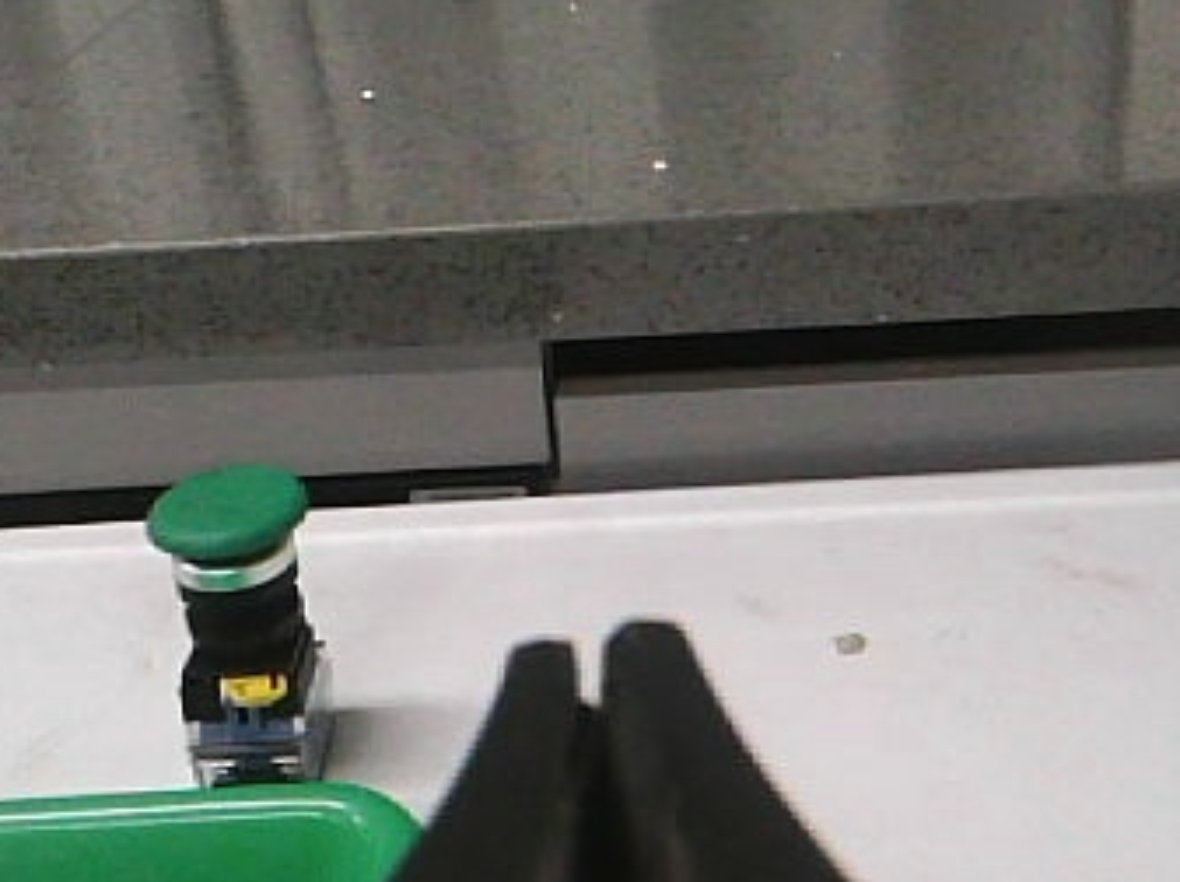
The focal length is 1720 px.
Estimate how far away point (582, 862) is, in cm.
8.5
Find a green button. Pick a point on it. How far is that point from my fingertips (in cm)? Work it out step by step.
Where the fingertips would meet: at (624, 765), depth ≈ 11.7 cm
Green button: at (215, 516), depth ≈ 41.3 cm
Forward = object depth - fingertip depth = 41.3 - 11.7 = 29.6 cm
Right of the fingertips ≈ -9.0 cm
Down from the fingertips ≈ 2.2 cm
Straight-line distance = √(forward² + right² + down²) = √(29.6² + (-9.0)² + 2.2²) = 31.0 cm
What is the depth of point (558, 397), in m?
0.559
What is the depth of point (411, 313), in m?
0.533
